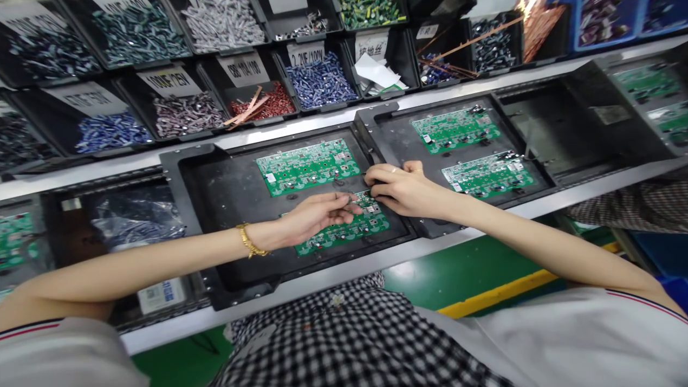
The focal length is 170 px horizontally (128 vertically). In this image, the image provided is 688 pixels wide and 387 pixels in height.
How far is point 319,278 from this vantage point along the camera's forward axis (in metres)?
0.270

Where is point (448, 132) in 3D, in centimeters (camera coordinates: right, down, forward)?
(20.2, -15.7, 33.6)

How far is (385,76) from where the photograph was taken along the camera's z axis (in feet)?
1.110

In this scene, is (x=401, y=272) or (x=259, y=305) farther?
(x=401, y=272)

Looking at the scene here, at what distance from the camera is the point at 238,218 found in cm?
27.5

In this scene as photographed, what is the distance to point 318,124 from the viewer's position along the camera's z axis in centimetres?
30.3

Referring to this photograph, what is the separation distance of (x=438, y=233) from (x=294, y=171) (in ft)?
0.856

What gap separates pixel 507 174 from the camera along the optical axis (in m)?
0.331

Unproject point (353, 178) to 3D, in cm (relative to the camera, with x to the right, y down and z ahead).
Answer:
(1.6, -3.5, 29.9)

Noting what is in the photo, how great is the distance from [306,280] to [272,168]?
25.3cm

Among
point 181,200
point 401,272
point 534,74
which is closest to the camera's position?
point 181,200

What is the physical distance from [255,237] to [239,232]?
0.018 metres

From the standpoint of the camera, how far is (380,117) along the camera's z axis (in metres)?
0.329

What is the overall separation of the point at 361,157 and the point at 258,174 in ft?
0.601

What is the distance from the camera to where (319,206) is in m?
0.211

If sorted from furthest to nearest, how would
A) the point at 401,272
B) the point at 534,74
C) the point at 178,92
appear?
the point at 401,272, the point at 534,74, the point at 178,92

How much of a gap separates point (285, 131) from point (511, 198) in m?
0.444

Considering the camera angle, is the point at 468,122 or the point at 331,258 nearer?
the point at 331,258

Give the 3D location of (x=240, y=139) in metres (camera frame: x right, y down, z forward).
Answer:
(-0.179, -0.123, 0.288)

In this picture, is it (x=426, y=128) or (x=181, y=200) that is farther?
(x=426, y=128)

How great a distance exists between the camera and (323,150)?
30.5cm

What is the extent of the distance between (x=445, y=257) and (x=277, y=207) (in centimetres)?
108.8

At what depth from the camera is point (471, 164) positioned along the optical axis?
328mm
